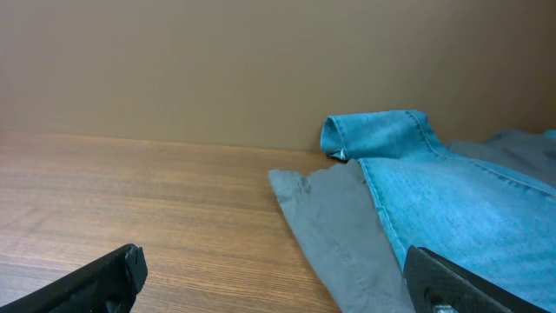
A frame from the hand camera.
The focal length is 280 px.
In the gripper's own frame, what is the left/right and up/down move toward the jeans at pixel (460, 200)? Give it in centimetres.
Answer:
24.6 centimetres right, 13.9 centimetres down
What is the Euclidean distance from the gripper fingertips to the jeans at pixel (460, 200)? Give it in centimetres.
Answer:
Roughly 37.5 centimetres
